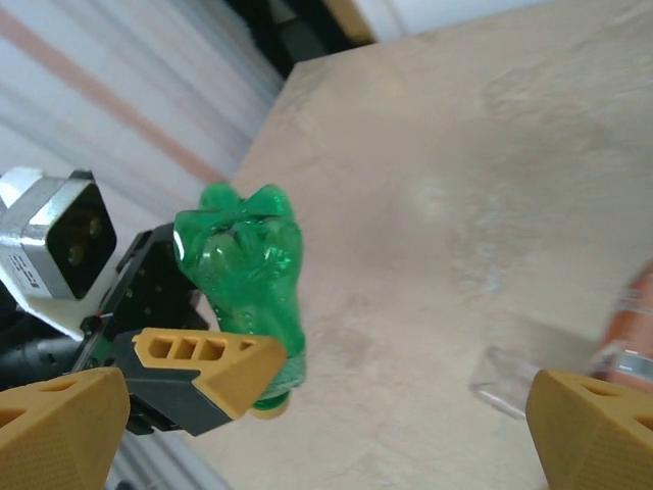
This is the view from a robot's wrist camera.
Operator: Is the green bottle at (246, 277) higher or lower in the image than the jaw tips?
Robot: higher
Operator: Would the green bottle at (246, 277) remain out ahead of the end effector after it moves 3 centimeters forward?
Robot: yes
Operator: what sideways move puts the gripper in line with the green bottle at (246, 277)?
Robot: 3.4 centimeters left
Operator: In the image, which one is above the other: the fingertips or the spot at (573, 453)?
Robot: the fingertips
